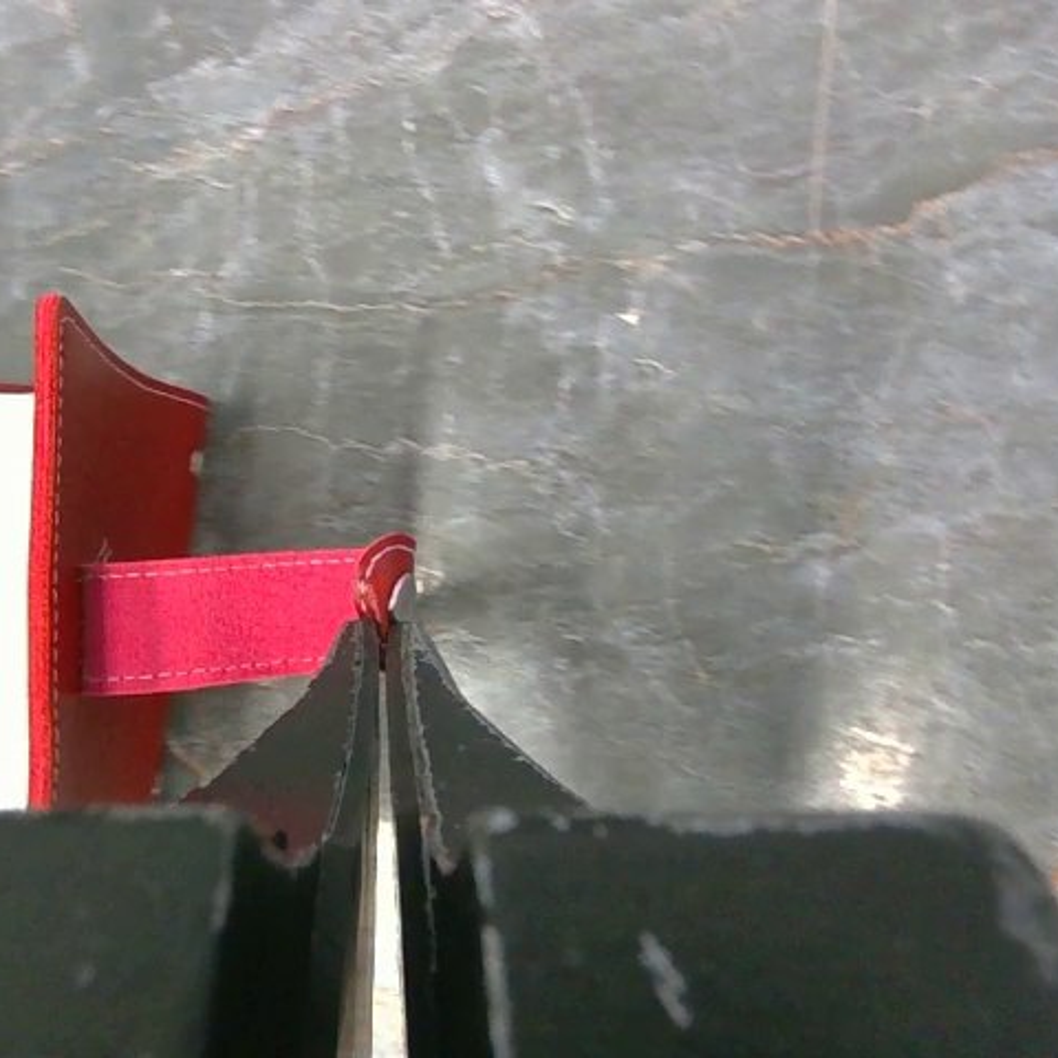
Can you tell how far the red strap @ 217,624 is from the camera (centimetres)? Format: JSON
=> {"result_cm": 15.8}
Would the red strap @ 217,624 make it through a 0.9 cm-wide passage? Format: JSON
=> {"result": false}
